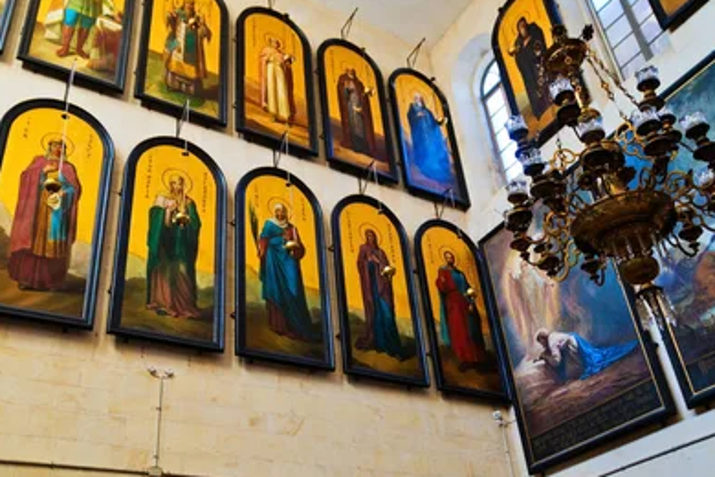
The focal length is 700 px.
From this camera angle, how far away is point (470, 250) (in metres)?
9.37

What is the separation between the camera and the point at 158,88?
26.6 ft

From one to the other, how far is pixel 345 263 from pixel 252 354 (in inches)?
73.4

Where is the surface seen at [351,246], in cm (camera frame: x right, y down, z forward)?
(-8, 10, 832)

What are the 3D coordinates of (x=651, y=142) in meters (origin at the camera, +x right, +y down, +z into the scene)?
(1.71, -0.56, 4.19)

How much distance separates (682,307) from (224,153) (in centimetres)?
509

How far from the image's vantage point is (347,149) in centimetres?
935

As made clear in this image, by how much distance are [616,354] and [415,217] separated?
3291mm

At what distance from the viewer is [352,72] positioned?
10.4 metres

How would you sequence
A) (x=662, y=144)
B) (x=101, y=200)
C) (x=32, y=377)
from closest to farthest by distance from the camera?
(x=662, y=144) → (x=32, y=377) → (x=101, y=200)

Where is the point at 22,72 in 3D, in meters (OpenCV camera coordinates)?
(-3.50, -1.74, 7.30)

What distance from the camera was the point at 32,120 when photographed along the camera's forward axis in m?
6.86

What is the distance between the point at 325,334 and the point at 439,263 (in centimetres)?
220

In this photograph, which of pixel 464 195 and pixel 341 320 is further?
pixel 464 195

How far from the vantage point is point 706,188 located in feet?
14.8

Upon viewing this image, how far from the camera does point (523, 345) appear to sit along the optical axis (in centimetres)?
819

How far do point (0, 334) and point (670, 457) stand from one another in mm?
5840

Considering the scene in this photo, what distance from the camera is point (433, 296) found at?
8543 millimetres

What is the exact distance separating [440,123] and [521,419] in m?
4.66

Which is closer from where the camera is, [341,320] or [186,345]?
[186,345]

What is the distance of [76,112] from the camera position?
7176 millimetres

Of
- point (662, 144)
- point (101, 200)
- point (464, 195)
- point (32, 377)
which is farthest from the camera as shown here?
point (464, 195)

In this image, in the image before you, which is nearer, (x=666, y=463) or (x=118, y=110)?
(x=666, y=463)
